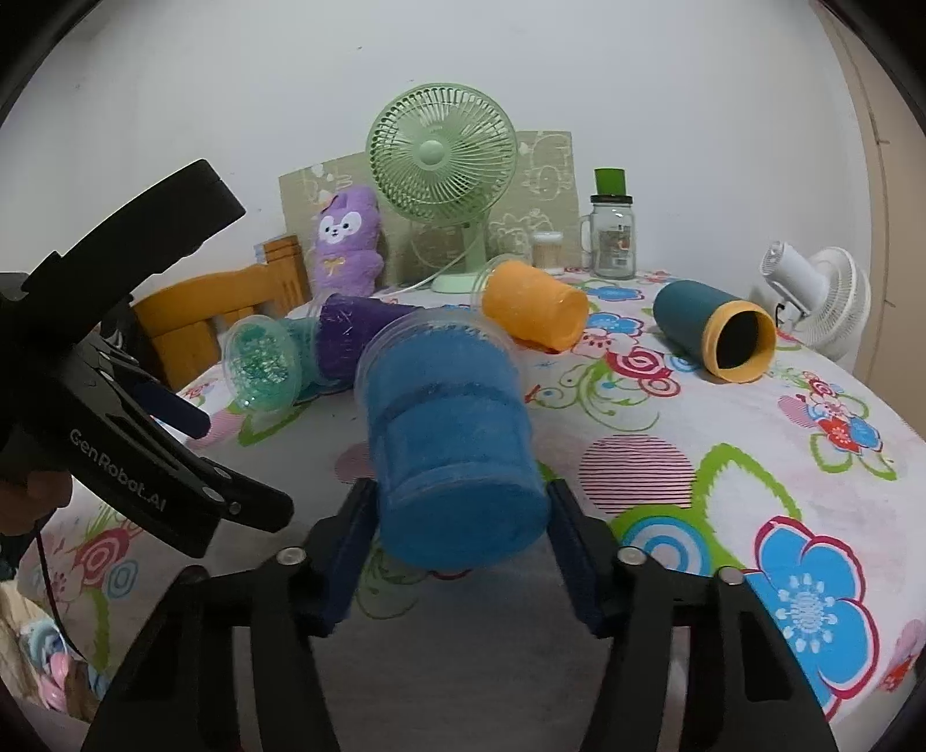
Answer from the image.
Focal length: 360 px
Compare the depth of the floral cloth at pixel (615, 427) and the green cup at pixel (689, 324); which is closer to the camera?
The floral cloth

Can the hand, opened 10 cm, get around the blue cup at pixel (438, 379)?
Yes

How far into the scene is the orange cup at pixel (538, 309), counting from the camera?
Around 26.2 cm

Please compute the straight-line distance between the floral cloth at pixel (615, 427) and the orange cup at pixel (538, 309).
Around 12.0 cm

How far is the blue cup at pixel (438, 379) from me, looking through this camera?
Around 11.5 cm

